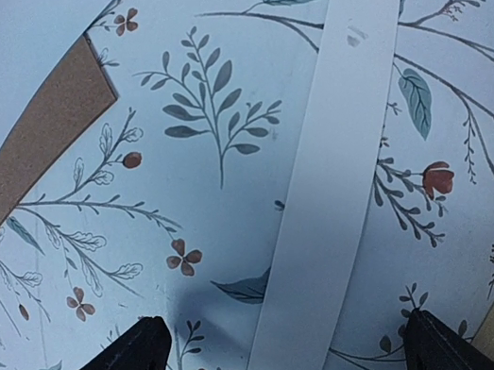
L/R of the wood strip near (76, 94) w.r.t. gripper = left
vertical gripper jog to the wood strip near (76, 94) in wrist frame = up: 6.9 cm
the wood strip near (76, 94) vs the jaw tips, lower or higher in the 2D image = higher
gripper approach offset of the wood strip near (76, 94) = 4.9 cm
